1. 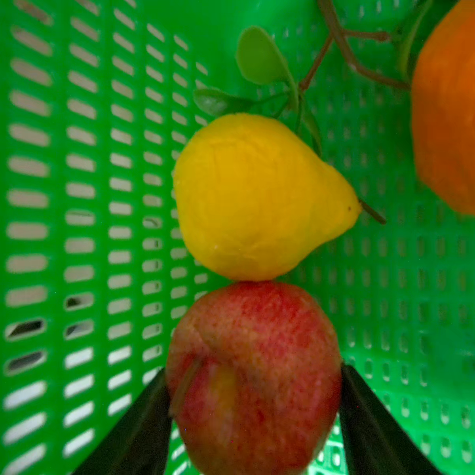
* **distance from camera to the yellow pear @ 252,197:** 7.5 cm
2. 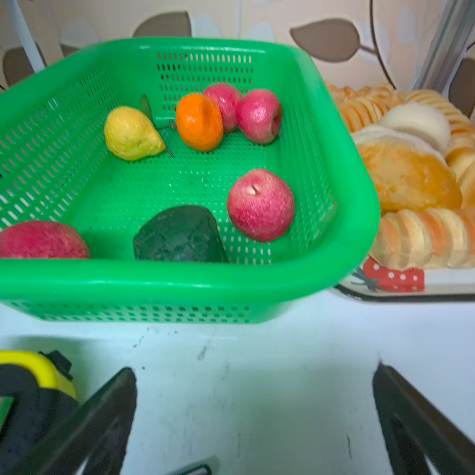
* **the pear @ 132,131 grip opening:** 5.4 cm
